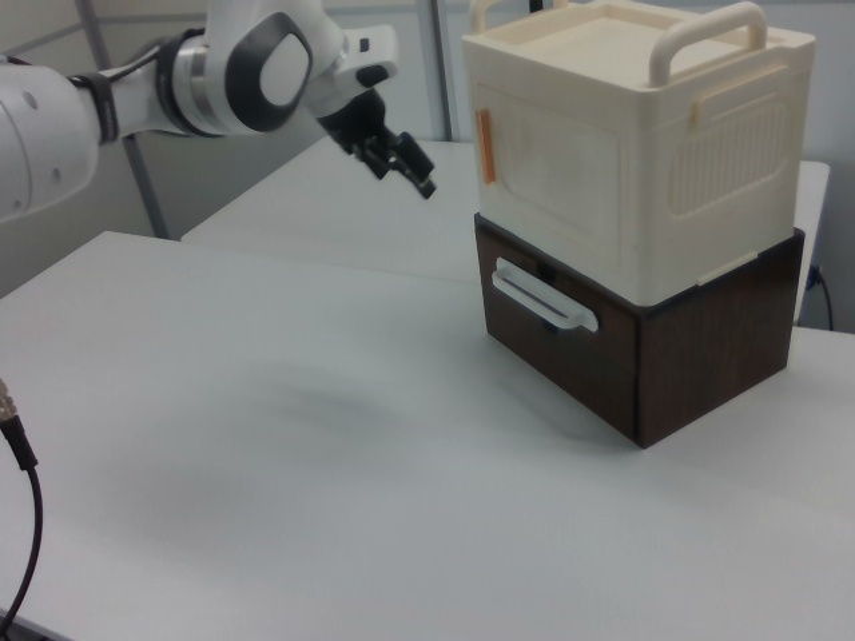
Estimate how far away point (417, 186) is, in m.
0.969
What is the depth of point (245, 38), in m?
0.745
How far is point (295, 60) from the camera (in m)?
0.772
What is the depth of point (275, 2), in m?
0.765
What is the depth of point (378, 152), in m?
0.942
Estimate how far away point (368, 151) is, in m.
0.943
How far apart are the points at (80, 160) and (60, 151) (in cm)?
2.1
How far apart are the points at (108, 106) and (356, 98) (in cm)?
25.8
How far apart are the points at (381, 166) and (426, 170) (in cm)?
12.3
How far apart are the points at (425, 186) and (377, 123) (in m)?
0.100
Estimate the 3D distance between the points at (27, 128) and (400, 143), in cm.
42.0
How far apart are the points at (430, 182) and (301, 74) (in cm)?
24.0
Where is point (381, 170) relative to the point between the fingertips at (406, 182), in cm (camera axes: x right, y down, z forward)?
-3.3, -1.9, 2.3
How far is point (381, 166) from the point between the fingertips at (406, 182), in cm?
4.6
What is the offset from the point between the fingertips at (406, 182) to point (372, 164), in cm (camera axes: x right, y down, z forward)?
-4.4, -2.4, 0.9
